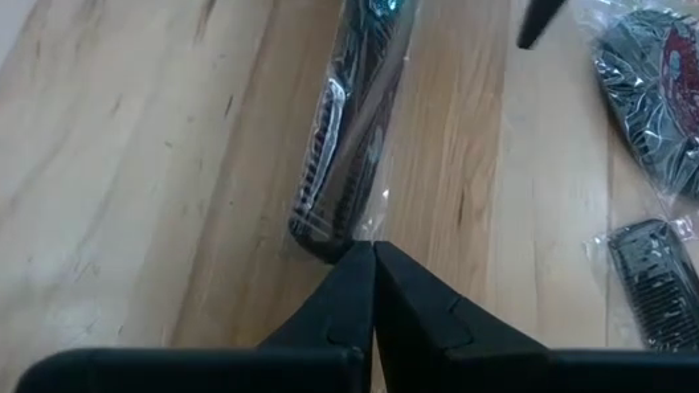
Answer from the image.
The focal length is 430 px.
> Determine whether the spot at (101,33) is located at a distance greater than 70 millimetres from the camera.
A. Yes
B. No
A
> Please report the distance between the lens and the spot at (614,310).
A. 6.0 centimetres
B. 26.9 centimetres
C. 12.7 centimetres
C
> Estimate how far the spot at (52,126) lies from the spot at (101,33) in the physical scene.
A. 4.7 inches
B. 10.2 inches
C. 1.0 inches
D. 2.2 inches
C
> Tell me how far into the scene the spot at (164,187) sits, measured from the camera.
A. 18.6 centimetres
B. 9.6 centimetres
B
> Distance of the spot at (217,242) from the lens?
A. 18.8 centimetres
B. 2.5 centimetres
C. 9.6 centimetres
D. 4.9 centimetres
C
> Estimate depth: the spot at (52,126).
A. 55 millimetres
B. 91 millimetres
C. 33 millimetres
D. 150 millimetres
B
